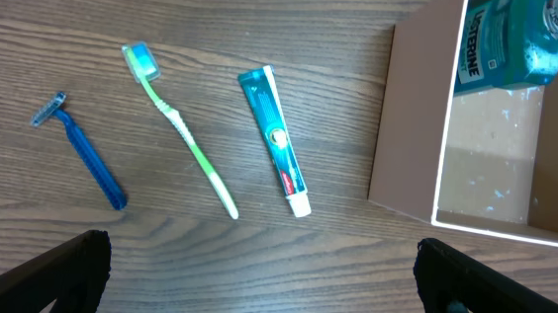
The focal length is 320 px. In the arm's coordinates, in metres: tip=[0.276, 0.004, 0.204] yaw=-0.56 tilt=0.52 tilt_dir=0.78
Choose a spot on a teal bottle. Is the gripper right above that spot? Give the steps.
Teal bottle: pixel (520, 27)
Where the gripper would land: (230, 182)
Error right in the image ~ 0.178 m
Error up in the image ~ 0.110 m
Image right, in the arm's axes = (cos(yaw), sin(yaw)) = (cos(-0.56), sin(-0.56)) = (0.847, -0.531)
Image up, in the arm's axes = (-sin(yaw), cos(yaw)) = (0.531, 0.847)
Move = error right * image right + error up * image up = 0.178 * (0.847, -0.531) + 0.110 * (0.531, 0.847) = (0.209, -0.001) m
Goal = tip + move = (0.276, 0.004) + (0.209, -0.001) = (0.485, 0.003) m
Length of the move = sqrt(0.209**2 + (-0.001)**2) = 0.209 m
Lined up (within 0.02 m)? 0.209 >= 0.02, so no
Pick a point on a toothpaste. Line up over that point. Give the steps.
Toothpaste: pixel (256, 80)
Where the gripper would land: (230, 182)
Error right in the image ~ 0.023 m
Error up in the image ~ 0.097 m
Image right, in the arm's axes = (cos(yaw), sin(yaw)) = (cos(-0.56), sin(-0.56)) = (0.847, -0.531)
Image up, in the arm's axes = (-sin(yaw), cos(yaw)) = (0.531, 0.847)
Move = error right * image right + error up * image up = 0.023 * (0.847, -0.531) + 0.097 * (0.531, 0.847) = (0.071, 0.070) m
Goal = tip + move = (0.276, 0.004) + (0.071, 0.070) = (0.347, 0.074) m
Length of the move = sqrt(0.071**2 + 0.070**2) = 0.100 m
Lined up before moving (within 0.02 m)? 0.100 >= 0.02, so no
